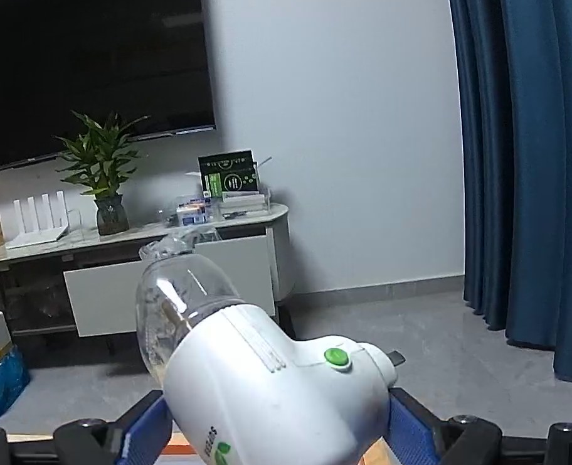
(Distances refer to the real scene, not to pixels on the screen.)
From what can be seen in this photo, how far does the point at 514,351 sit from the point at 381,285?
630 millimetres

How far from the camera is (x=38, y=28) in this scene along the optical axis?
1497 mm

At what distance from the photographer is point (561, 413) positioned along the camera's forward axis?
93.8 centimetres

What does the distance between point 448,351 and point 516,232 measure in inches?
16.39

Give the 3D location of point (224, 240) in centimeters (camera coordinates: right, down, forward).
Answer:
(-17.8, 2.3, 136.2)

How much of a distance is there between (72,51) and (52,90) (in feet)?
0.536

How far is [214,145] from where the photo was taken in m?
1.684

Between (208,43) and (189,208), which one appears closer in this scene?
(189,208)

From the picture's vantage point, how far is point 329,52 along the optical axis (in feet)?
5.344

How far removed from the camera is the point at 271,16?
1598 millimetres

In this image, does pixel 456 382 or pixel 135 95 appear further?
pixel 135 95

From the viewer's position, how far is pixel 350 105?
65.61 inches

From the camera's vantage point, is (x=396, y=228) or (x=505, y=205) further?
(x=396, y=228)

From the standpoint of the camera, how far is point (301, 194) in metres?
1.731

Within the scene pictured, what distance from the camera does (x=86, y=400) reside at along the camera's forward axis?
1.252m

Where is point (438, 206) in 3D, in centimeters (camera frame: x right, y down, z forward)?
(58.2, -10.7, 174.9)

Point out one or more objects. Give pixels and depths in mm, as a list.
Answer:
- white plug-in mosquito repeller (278, 411): 97 mm

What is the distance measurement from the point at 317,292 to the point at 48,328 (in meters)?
0.998
